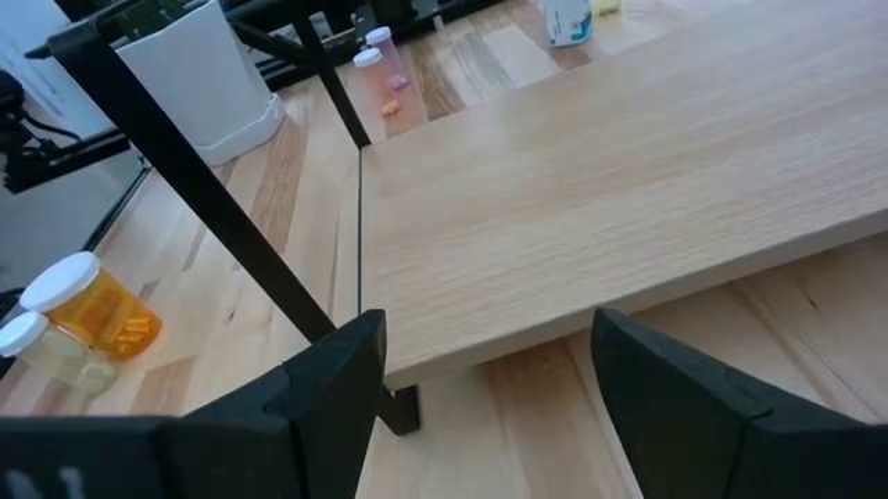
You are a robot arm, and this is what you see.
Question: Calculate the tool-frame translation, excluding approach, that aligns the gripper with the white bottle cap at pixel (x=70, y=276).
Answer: Left: 24.6 cm; down: 5.6 cm.

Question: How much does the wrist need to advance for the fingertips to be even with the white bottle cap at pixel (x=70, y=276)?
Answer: Around 15.7 cm.

